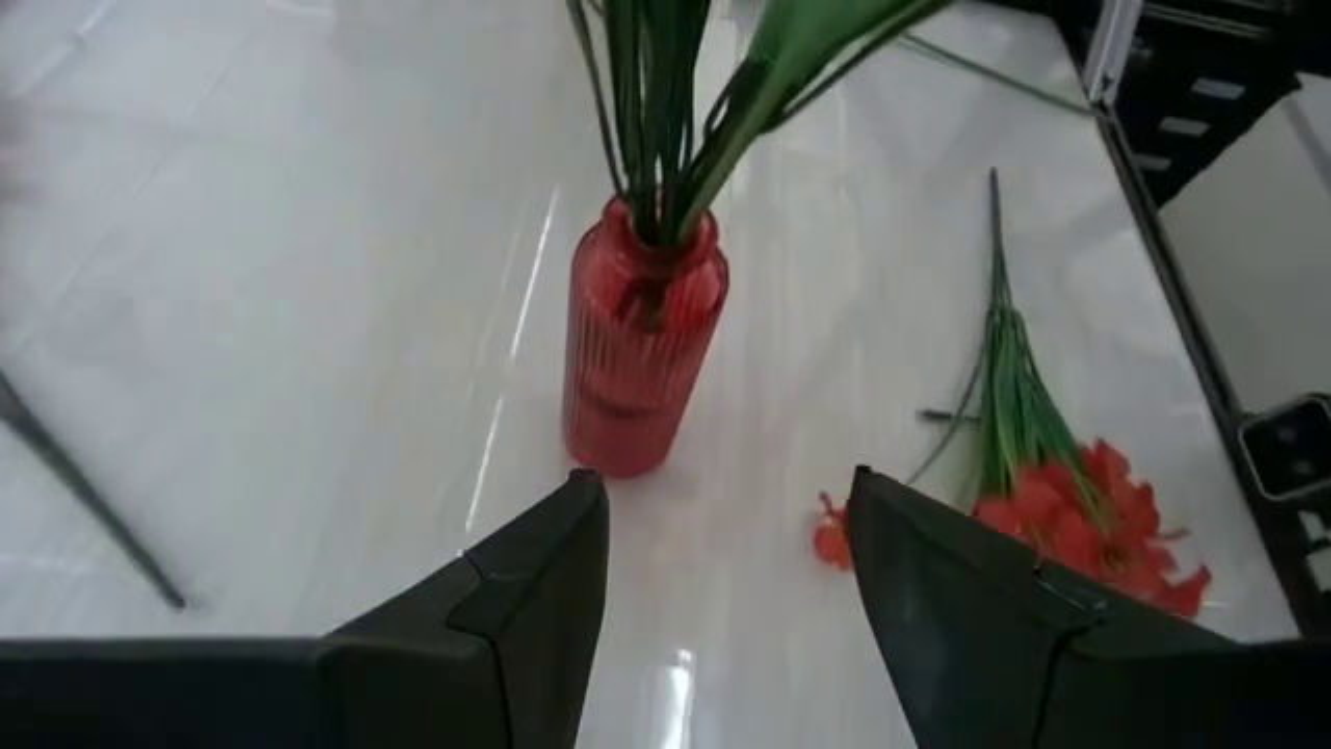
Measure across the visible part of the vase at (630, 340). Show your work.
Real size ≈ 4.8 cm
Edge pixels: (567, 330), (705, 353)
Size in pixels = √((705 - 567)² + (353 - 330)²) = 140 px
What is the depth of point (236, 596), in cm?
25.0
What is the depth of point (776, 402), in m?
0.332
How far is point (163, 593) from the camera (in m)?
0.246
